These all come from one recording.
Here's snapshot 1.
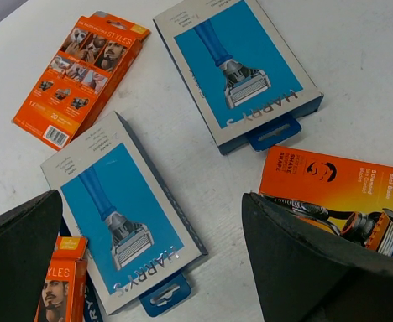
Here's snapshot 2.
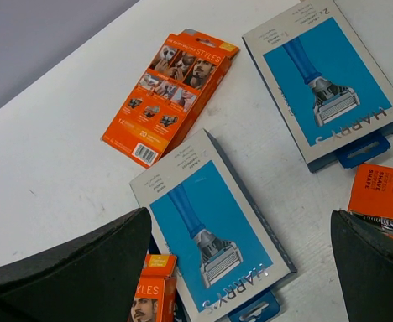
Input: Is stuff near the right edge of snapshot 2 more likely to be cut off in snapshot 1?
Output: no
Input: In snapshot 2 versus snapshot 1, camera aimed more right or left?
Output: left
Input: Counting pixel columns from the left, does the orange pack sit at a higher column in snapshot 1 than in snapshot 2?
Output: no
